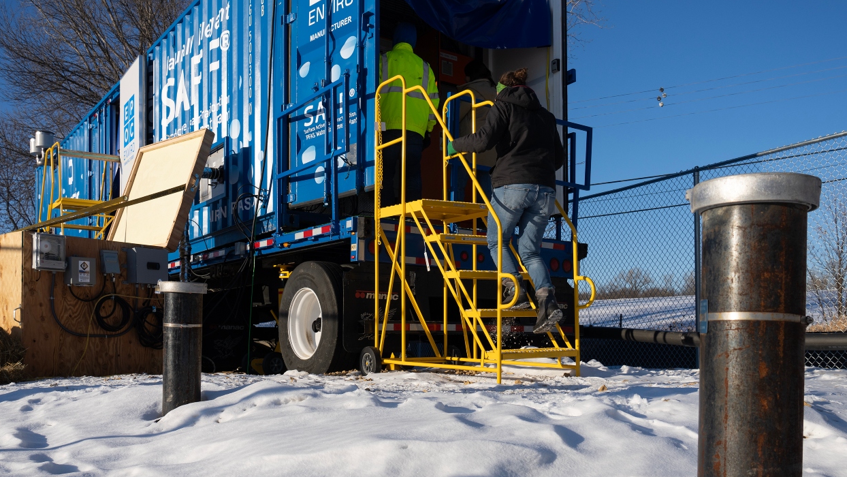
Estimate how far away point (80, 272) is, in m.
7.29
